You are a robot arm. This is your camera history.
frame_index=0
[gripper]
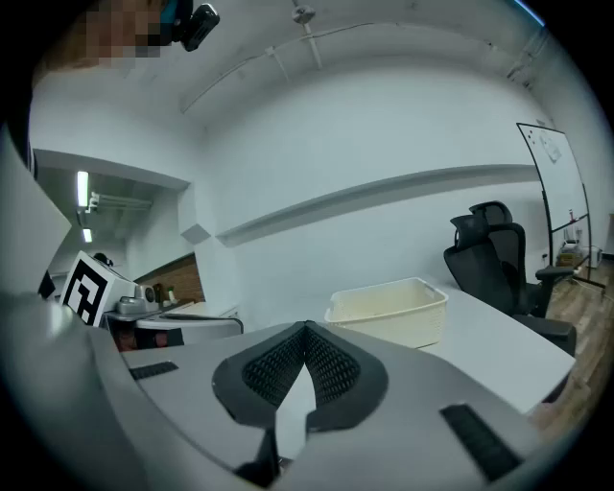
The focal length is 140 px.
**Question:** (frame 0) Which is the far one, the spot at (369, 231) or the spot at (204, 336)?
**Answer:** the spot at (369, 231)

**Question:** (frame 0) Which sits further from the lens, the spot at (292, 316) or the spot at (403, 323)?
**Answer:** the spot at (292, 316)

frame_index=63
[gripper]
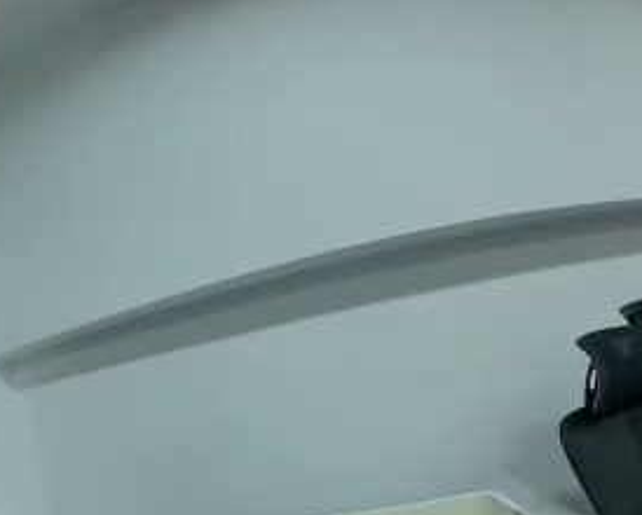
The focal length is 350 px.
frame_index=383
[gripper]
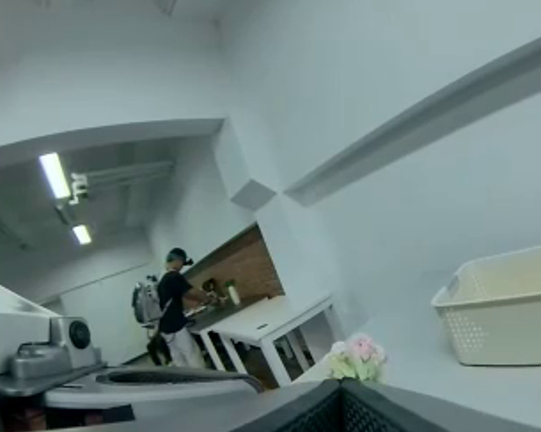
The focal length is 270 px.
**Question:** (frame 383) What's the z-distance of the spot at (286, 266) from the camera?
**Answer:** 1.975m

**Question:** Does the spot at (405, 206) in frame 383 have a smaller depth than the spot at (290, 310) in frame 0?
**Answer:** no

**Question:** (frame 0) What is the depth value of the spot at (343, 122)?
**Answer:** 0.981m

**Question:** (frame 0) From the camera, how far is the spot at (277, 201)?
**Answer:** 1.175m

